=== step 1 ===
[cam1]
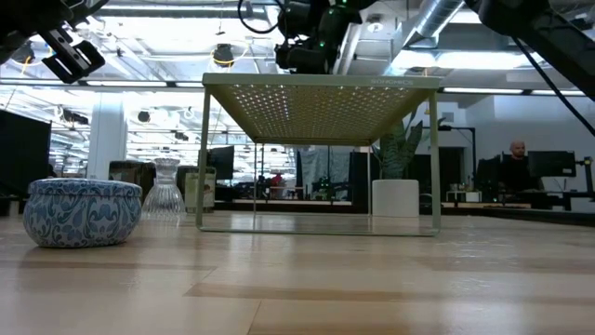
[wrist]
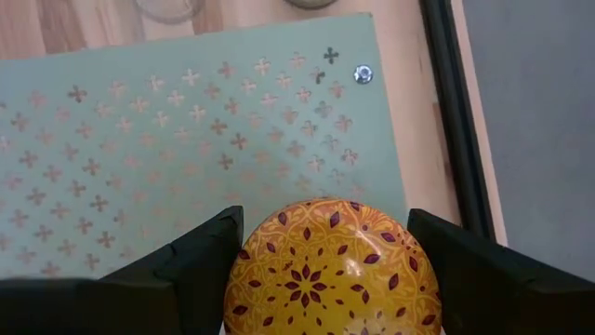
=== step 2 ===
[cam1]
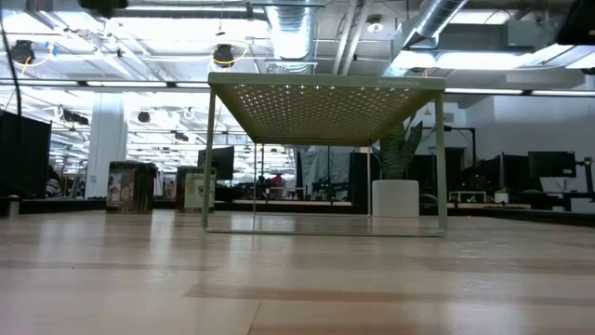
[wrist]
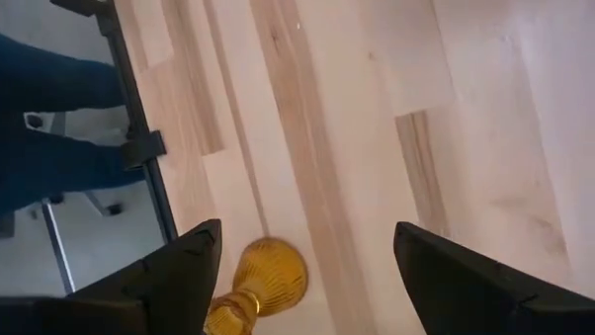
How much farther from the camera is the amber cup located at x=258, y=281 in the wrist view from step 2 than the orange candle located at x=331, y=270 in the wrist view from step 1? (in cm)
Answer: 18.8 cm
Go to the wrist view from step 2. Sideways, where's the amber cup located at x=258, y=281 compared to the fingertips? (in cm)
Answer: 2.8 cm left
